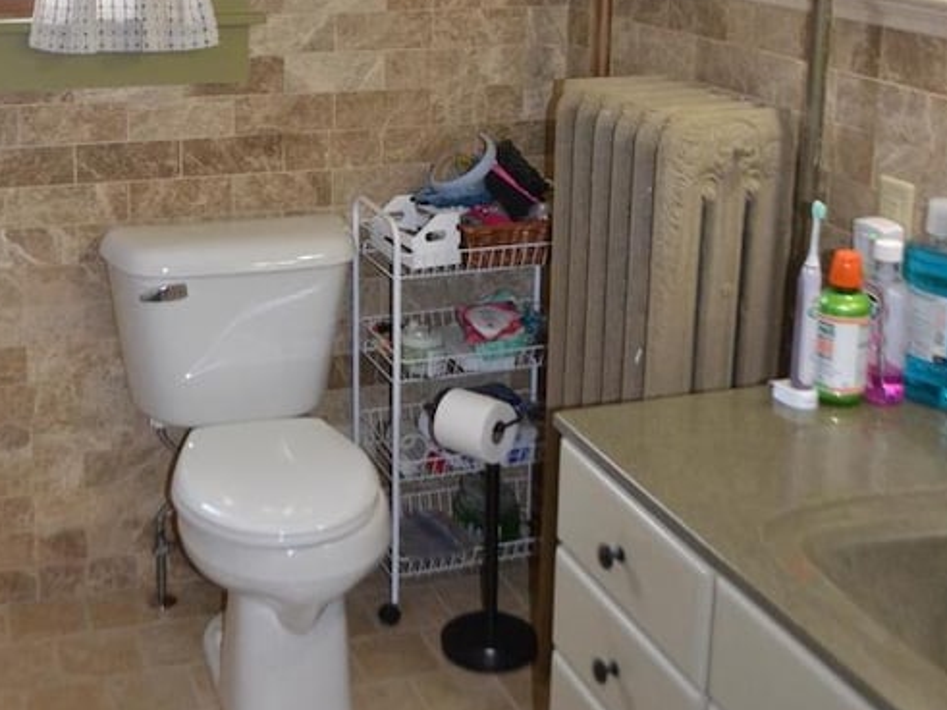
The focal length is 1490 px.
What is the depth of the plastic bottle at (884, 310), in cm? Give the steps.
Edges: (888, 234), (886, 404)
Real size across the view ~ 22.4 cm
Size in the image = sqrt((888 - 886)**2 + (404 - 234)**2) = 170 px
Distance = focal length * real size / size in the image = 1490 * 22.4 / 170 = 196.3 cm
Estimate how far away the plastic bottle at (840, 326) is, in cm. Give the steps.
Edges: (848, 247), (841, 405)
Real size across the view ~ 20.5 cm
Size in the image = sqrt((848 - 841)**2 + (405 - 247)**2) = 158 px
Distance = focal length * real size / size in the image = 1490 * 20.5 / 158 = 193.3 cm
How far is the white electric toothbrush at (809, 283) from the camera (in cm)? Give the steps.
Edges: (813, 200), (803, 390)
Real size across the view ~ 25.1 cm
Size in the image = sqrt((813 - 803)**2 + (390 - 200)**2) = 190 px
Distance = focal length * real size / size in the image = 1490 * 25.1 / 190 = 196.8 cm
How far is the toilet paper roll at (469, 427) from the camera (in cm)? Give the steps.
Edges: (434, 409), (515, 441)
Real size across the view ~ 15.8 cm
Size in the image = sqrt((515 - 434)**2 + (441 - 409)**2) = 87 px
Distance = focal length * real size / size in the image = 1490 * 15.8 / 87 = 270.6 cm
